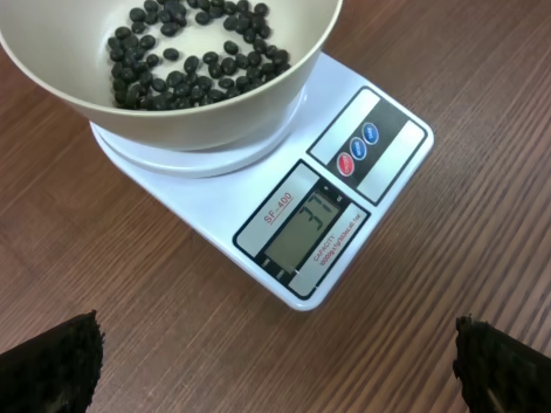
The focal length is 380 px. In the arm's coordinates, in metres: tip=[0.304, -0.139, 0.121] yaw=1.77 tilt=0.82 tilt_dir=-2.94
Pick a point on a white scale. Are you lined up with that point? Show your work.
White scale: pixel (287, 194)
Going straight down, the gripper lands at: (284, 344)
Gap right in the picture ≈ 0.002 m
Gap up in the picture ≈ 0.085 m
Picture right, in the arm's axes = (cos(yaw), sin(yaw)) = (cos(1.77), sin(1.77)) = (-0.198, 0.980)
Picture up, in the arm's axes = (-sin(yaw), cos(yaw)) = (-0.980, -0.198)
Move = gap right × picture right + gap up × picture up = 0.002 × (-0.198, 0.980) + 0.085 × (-0.980, -0.198) = (-0.084, -0.015) m
Goal = tip + move = (0.304, -0.139) + (-0.084, -0.015) = (0.220, -0.154) m
Length of the move = √((-0.084)² + (-0.015)²) = 0.085 m
Lined up (within 0.02 m)? 0.085 ≥ 0.02, so no
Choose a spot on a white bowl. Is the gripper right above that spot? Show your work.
White bowl: pixel (55, 26)
Going straight down, the gripper lands at: (284, 344)
Gap right in the picture ≈ -0.126 m
Gap up in the picture ≈ 0.162 m
Picture right, in the arm's axes = (cos(yaw), sin(yaw)) = (cos(1.77), sin(1.77)) = (-0.198, 0.980)
Picture up, in the arm's axes = (-sin(yaw), cos(yaw)) = (-0.980, -0.198)
Move = gap right × picture right + gap up × picture up = -0.126 × (-0.198, 0.980) + 0.162 × (-0.980, -0.198) = (-0.134, -0.156) m
Goal = tip + move = (0.304, -0.139) + (-0.134, -0.156) = (0.170, -0.295) m
Length of the move = √((-0.134)² + (-0.156)²) = 0.206 m
Lined up (within 0.02 m)? 0.206 ≥ 0.02, so no
